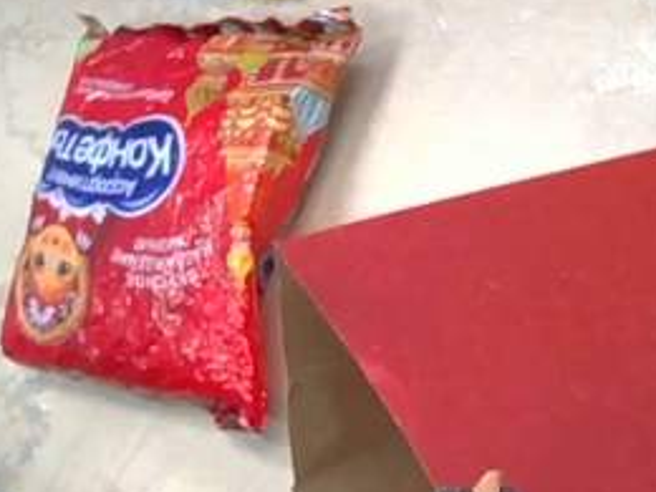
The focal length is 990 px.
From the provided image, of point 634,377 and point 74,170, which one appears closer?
point 634,377

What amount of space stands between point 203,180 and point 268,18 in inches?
4.08

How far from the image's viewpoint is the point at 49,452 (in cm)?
66.6

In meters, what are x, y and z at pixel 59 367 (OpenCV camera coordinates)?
(-0.159, 0.074, 0.620)

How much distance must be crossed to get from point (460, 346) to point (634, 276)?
2.19 inches

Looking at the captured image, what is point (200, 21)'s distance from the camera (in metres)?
0.679

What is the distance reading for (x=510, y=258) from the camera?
0.248 meters

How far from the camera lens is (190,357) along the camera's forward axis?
552mm

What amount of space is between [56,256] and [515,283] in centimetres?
41.7

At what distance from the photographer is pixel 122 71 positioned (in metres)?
0.632

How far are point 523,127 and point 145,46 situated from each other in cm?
24.2

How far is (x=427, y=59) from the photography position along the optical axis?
572 millimetres

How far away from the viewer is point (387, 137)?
575 mm

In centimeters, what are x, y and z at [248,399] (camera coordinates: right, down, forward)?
(-4.2, 8.3, 54.0)

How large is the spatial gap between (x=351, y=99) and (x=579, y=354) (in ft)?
1.263

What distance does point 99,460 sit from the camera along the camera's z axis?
2.100 feet

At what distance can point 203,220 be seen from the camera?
0.552 m

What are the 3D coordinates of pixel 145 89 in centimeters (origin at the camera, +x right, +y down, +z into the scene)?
(-10.3, -8.8, 61.5)

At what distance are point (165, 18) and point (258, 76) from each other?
0.493 feet
